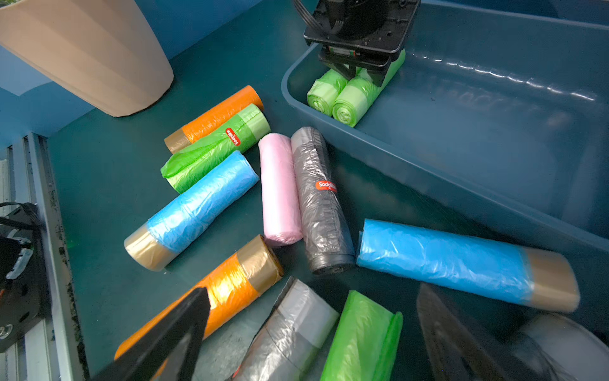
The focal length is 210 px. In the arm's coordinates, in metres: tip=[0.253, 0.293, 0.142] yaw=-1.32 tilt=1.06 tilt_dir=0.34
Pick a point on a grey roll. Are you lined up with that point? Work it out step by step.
Grey roll: at (330, 254)
Spot straight below the gripper: (328, 320)
Gap right in the image ≈ 0.005 m
Gap up in the image ≈ 0.046 m
Image right, in the arm's axes = (cos(yaw), sin(yaw)) = (cos(-1.32), sin(-1.32)) = (0.248, -0.969)
Image up, in the arm's axes = (-sin(yaw), cos(yaw)) = (0.969, 0.248)
Move = gap right × image right + gap up × image up = 0.005 × (0.248, -0.969) + 0.046 × (0.969, 0.248) = (0.046, 0.007) m
New position = tip + move = (0.253, 0.293) + (0.046, 0.007) = (0.299, 0.300) m
Length of the move = √(0.046² + 0.007²) = 0.047 m
Lined up (within 0.02 m)? 0.047 ≥ 0.02, so no
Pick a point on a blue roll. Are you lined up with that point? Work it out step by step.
Blue roll: at (182, 220)
Spot straight below the gripper: (328, 320)
Gap right in the image ≈ -0.159 m
Gap up in the image ≈ 0.090 m
Image right, in the arm's axes = (cos(yaw), sin(yaw)) = (cos(-1.32), sin(-1.32)) = (0.248, -0.969)
Image up, in the arm's axes = (-sin(yaw), cos(yaw)) = (0.969, 0.248)
Move = gap right × image right + gap up × image up = -0.159 × (0.248, -0.969) + 0.090 × (0.969, 0.248) = (0.048, 0.176) m
New position = tip + move = (0.253, 0.293) + (0.048, 0.176) = (0.301, 0.469) m
Length of the move = √(0.048² + 0.176²) = 0.182 m
Lined up (within 0.02 m)? 0.182 ≥ 0.02, so no
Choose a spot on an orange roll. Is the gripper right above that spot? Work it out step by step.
Orange roll: at (212, 119)
Spot straight below the gripper: (328, 320)
Gap right in the image ≈ -0.158 m
Gap up in the image ≈ 0.240 m
Image right, in the arm's axes = (cos(yaw), sin(yaw)) = (cos(-1.32), sin(-1.32)) = (0.248, -0.969)
Image up, in the arm's axes = (-sin(yaw), cos(yaw)) = (0.969, 0.248)
Move = gap right × image right + gap up × image up = -0.158 × (0.248, -0.969) + 0.240 × (0.969, 0.248) = (0.193, 0.213) m
New position = tip + move = (0.253, 0.293) + (0.193, 0.213) = (0.446, 0.506) m
Length of the move = √(0.193² + 0.213²) = 0.287 m
Lined up (within 0.02 m)? 0.287 ≥ 0.02, so no
